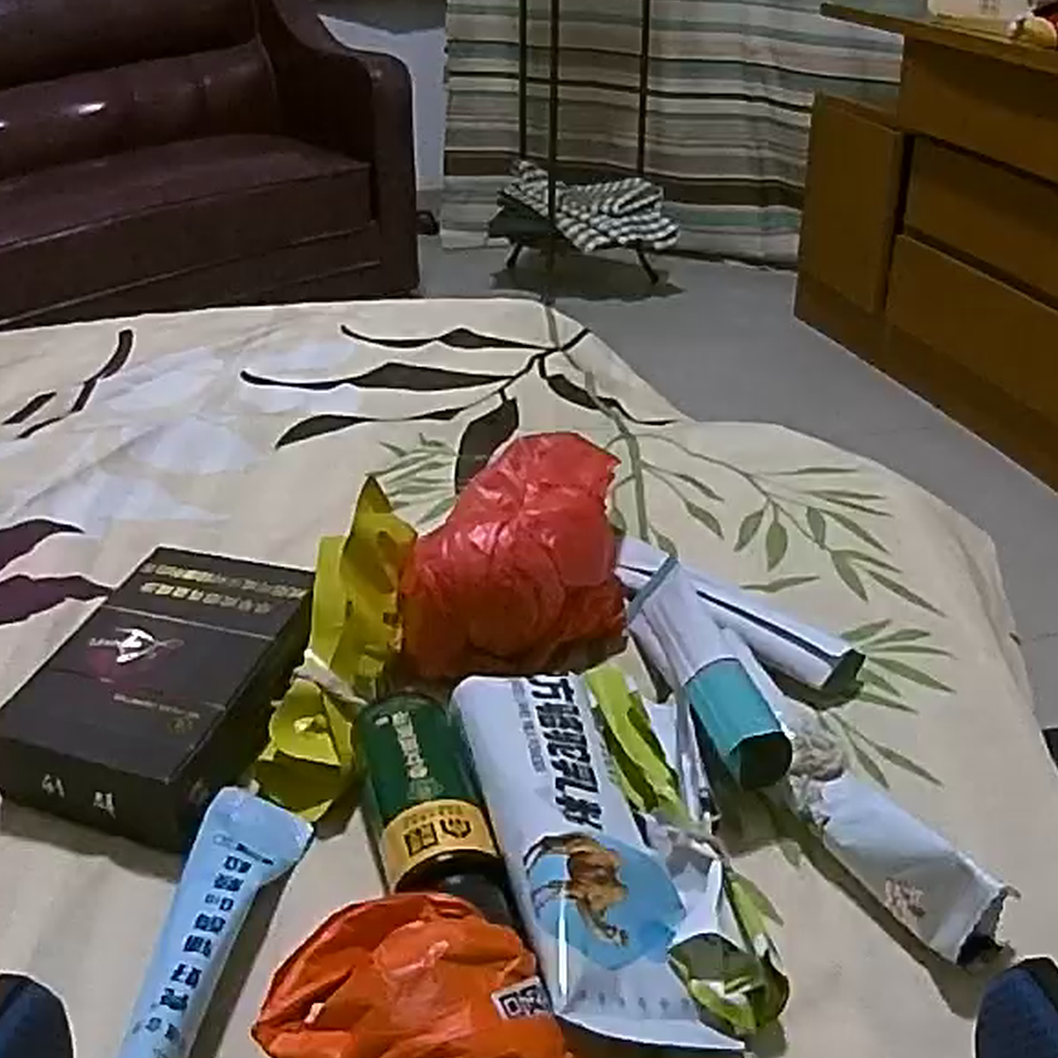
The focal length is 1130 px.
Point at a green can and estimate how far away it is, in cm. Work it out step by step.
Pixel: (424, 802)
Opposite edges: (371, 835), (484, 801)
Apparent span = sqrt((484 - 371)^2 + (835 - 801)^2) = 118 px
Physical span: about 2.5 cm
Depth = focal length * physical span / apparent span = 1130 * 2.5 / 118 = 23.9 cm
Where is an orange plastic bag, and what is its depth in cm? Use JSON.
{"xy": [433, 1040], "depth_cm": 17.0}
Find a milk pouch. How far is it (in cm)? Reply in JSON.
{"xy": [589, 866], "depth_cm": 20.8}
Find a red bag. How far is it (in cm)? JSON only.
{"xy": [516, 554], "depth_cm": 28.1}
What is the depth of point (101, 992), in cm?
21.3
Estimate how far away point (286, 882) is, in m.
0.241
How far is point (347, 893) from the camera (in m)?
0.239
